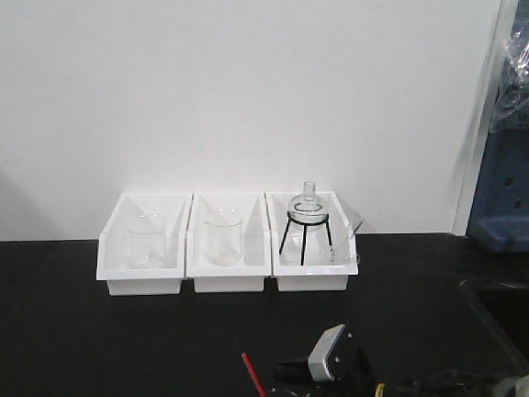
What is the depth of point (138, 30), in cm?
86.2
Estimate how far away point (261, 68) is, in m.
0.90
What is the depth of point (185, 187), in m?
0.99
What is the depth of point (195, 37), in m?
0.87
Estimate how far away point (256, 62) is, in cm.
89.2
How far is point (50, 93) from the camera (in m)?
0.91
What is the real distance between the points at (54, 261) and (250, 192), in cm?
44.0
